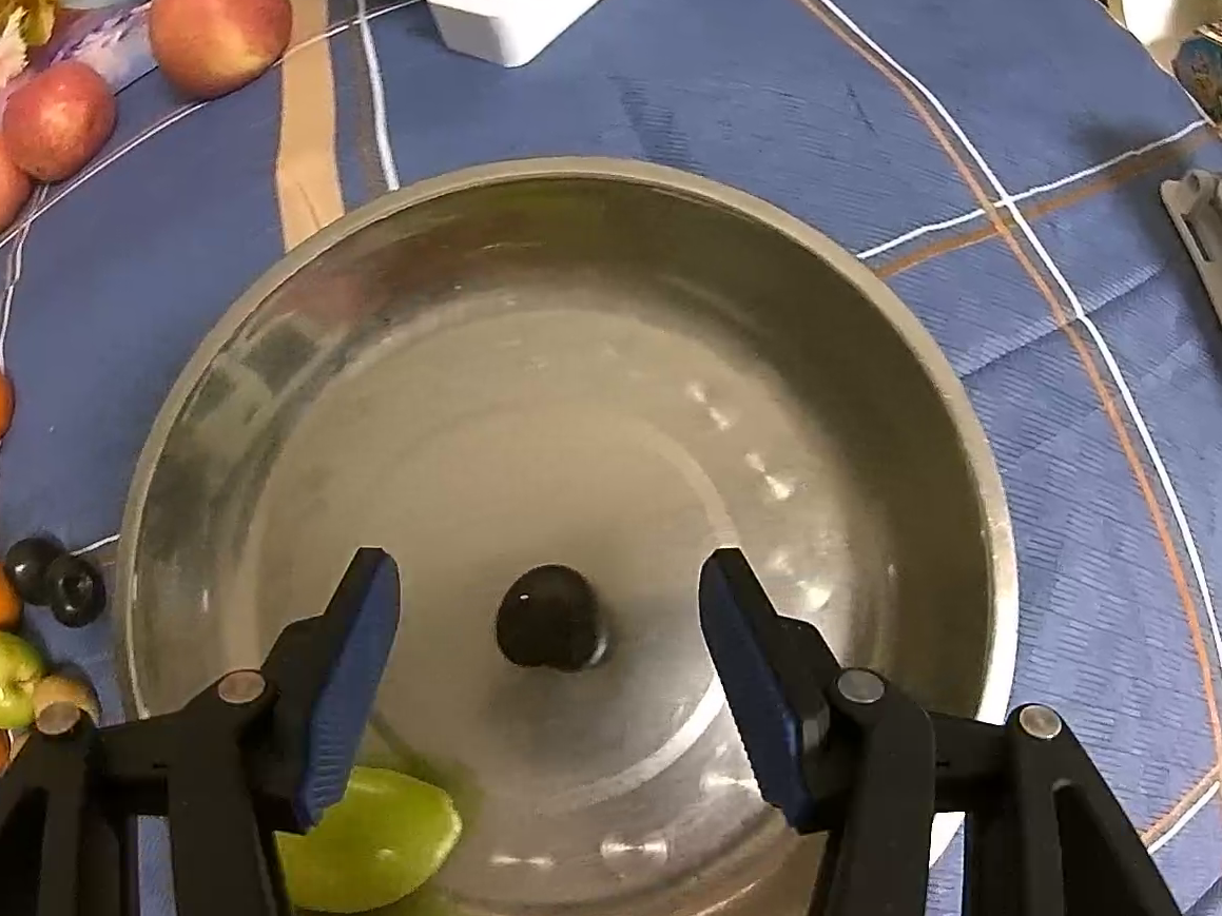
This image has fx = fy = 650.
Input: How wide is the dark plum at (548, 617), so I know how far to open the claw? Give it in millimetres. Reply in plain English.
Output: The real-world width of the dark plum at (548, 617) is close to 25 millimetres.
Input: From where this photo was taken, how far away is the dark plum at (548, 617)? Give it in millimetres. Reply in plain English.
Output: The dark plum at (548, 617) has a depth from the camera of 140 millimetres.
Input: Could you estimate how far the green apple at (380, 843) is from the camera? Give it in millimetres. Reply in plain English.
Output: In camera coordinates, the green apple at (380, 843) has a depth of 118 millimetres.
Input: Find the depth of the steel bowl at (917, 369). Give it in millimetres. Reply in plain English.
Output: From the viewpoint of this photo, the steel bowl at (917, 369) is 132 millimetres away.
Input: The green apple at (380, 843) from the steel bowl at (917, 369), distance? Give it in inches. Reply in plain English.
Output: The green apple at (380, 843) and the steel bowl at (917, 369) sit about 6.5 inches from each other.
